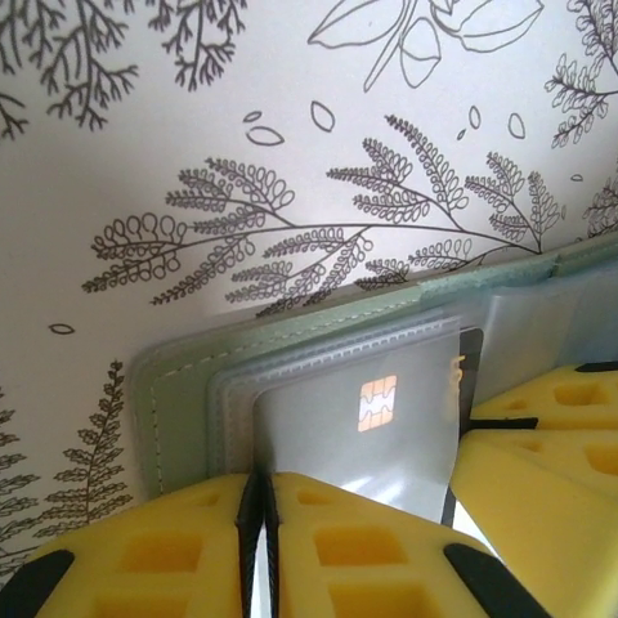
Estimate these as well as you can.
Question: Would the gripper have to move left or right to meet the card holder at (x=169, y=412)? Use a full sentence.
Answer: Measured against the claw, the card holder at (x=169, y=412) lies left.

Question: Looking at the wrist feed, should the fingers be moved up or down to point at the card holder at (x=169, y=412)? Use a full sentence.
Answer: From the wrist cam's viewpoint, getting the tool on the card holder at (x=169, y=412) means going up.

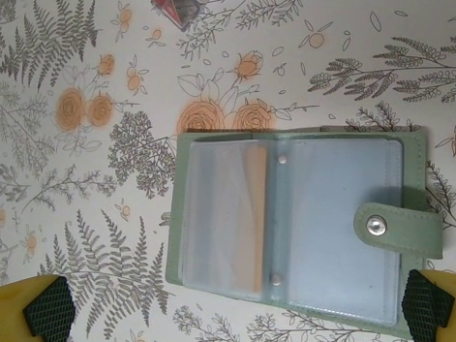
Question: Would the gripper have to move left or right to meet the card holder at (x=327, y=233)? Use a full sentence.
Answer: Measured against the claw, the card holder lies right.

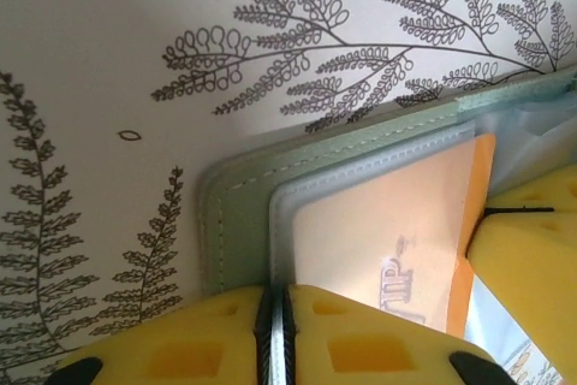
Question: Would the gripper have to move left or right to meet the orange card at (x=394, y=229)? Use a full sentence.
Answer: Measured against the claw, the orange card at (x=394, y=229) lies right.

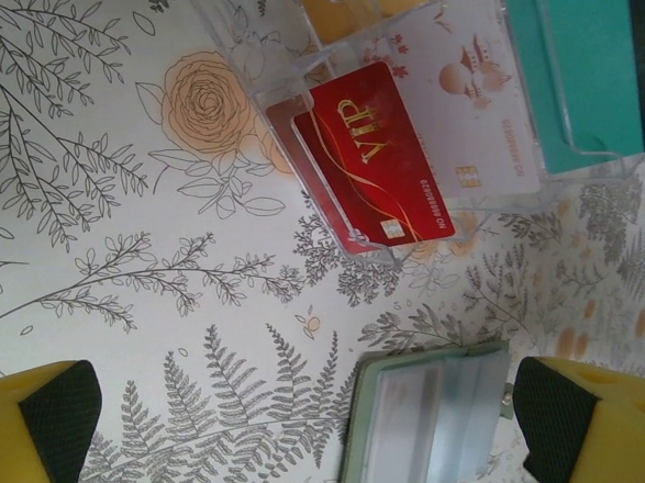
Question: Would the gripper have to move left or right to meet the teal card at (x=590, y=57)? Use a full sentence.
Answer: Measured against the claw, the teal card at (x=590, y=57) lies right.

